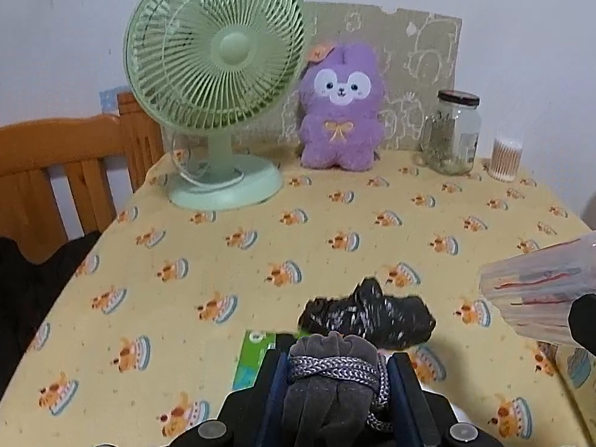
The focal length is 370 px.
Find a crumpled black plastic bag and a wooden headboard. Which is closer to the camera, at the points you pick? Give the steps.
Crumpled black plastic bag: pixel (370, 316), depth ≈ 27.3 cm
Wooden headboard: pixel (22, 163), depth ≈ 57.3 cm
Depths: 27.3 < 57.3
Closer to the camera: crumpled black plastic bag
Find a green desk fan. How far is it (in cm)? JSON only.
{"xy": [215, 80], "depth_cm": 33.4}
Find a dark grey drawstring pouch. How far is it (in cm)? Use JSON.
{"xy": [331, 421], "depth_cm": 10.1}
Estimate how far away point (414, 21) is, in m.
0.54
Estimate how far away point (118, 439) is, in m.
0.20
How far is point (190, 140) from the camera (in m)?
0.63
